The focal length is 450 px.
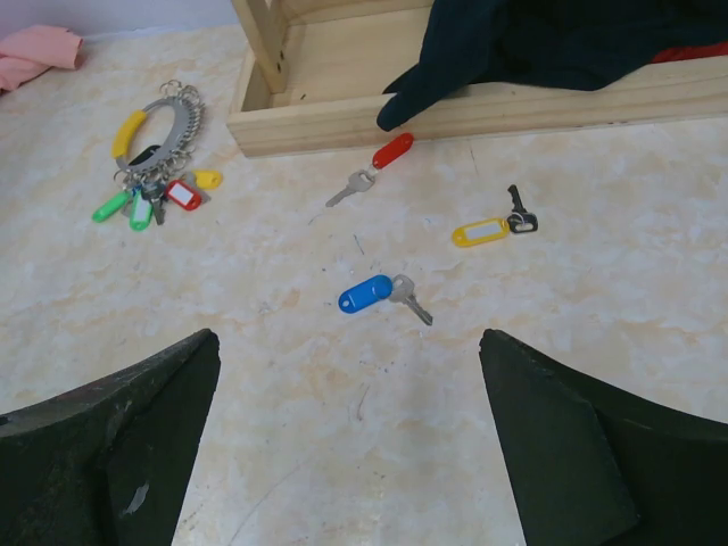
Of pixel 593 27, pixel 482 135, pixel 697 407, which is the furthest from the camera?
pixel 482 135

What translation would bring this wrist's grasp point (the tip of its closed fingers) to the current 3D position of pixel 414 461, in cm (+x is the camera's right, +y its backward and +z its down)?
(3.9, -16.2, 10.9)

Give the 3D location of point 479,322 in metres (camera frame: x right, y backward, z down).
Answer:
(0.090, -0.349, 0.036)

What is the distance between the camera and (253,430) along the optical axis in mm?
343

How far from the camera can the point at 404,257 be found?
0.389 m

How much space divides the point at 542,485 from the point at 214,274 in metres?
0.370

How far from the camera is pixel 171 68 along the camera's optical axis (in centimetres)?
59.5

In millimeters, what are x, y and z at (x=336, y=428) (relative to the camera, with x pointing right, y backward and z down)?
(-21, -332, 113)

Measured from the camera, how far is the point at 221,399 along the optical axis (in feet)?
1.182

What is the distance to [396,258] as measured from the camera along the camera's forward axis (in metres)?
0.390

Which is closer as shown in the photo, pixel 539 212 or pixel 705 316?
pixel 705 316

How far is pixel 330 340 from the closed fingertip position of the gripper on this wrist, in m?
0.220

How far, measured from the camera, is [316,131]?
1.447 ft

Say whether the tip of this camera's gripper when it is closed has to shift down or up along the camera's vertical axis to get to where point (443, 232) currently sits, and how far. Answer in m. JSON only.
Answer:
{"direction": "up", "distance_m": 0.059}

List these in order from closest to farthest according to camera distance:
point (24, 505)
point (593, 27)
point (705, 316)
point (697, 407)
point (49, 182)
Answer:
1. point (24, 505)
2. point (697, 407)
3. point (705, 316)
4. point (593, 27)
5. point (49, 182)

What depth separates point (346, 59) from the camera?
20.61 inches

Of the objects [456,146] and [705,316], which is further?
[456,146]

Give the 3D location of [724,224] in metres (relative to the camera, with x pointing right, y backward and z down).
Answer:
(0.283, -0.346, -0.041)

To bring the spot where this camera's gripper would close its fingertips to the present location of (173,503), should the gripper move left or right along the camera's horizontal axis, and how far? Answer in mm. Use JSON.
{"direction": "left", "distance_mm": 44}

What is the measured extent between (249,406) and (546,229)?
0.933 ft

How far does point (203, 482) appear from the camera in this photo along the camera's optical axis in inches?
13.06

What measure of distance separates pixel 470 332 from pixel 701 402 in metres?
0.157

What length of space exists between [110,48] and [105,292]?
0.430 meters

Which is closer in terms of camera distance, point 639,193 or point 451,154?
point 639,193

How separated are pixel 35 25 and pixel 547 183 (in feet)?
2.410

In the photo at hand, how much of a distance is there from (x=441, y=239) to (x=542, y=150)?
132 millimetres

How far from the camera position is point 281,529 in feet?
1.007
